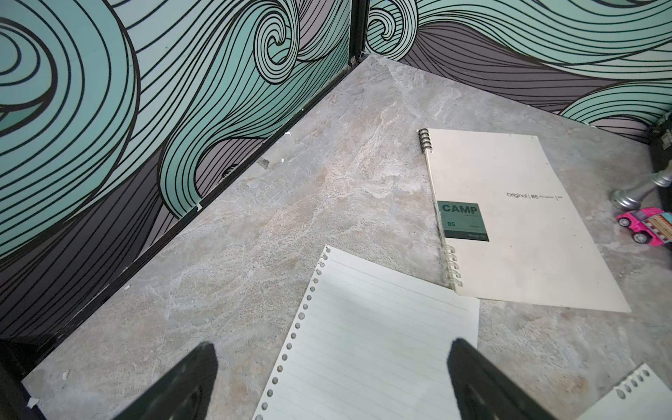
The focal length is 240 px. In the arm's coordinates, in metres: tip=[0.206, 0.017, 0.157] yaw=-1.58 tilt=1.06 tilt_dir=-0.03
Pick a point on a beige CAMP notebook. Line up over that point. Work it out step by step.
Beige CAMP notebook: pixel (519, 245)
Spot straight below the gripper: (327, 368)
Offset right in the picture ≈ 0.236 m
Offset up in the picture ≈ 0.119 m
Picture right, in the arm's axes = (cos(yaw), sin(yaw)) = (cos(-1.58), sin(-1.58)) = (-0.009, -1.000)
Picture up, in the arm's axes = (-sin(yaw), cos(yaw)) = (1.000, -0.009)
Move = offset right × picture right + offset up × picture up = 0.236 × (-0.009, -1.000) + 0.119 × (1.000, -0.009) = (0.117, -0.237) m
Target = tip + move = (0.206, 0.017) + (0.117, -0.237) = (0.323, -0.220) m
Length of the move = √(0.117² + (-0.237)²) = 0.264 m
Lined up to begin with (within 0.02 m)? 0.264 ≥ 0.02, so no
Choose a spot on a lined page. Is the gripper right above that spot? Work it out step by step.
Lined page: pixel (376, 324)
Spot straight below the gripper: (327, 368)
Offset right in the picture ≈ 0.051 m
Offset up in the picture ≈ 0.035 m
Picture right, in the arm's axes = (cos(yaw), sin(yaw)) = (cos(-1.58), sin(-1.58)) = (-0.009, -1.000)
Picture up, in the arm's axes = (-sin(yaw), cos(yaw)) = (1.000, -0.009)
Move = offset right × picture right + offset up × picture up = 0.051 × (-0.009, -1.000) + 0.035 × (1.000, -0.009) = (0.035, -0.051) m
Target = tip + move = (0.206, 0.017) + (0.035, -0.051) = (0.241, -0.034) m
Length of the move = √(0.035² + (-0.051)²) = 0.062 m
Lined up (within 0.02 m)? 0.062 ≥ 0.02, so no
